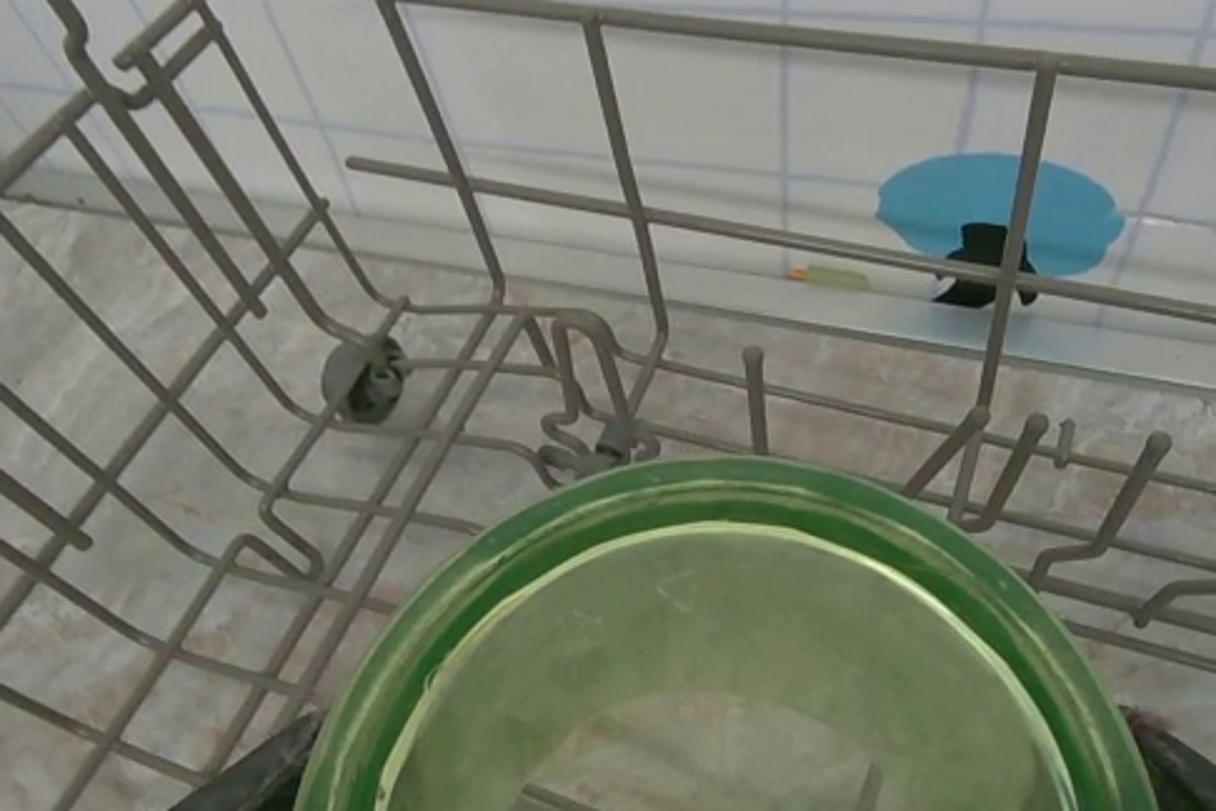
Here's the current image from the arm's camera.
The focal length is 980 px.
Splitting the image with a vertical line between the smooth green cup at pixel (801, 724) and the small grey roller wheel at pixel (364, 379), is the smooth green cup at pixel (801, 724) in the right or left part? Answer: right
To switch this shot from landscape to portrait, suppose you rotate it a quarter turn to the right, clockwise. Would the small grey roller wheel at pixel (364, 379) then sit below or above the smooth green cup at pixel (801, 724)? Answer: above
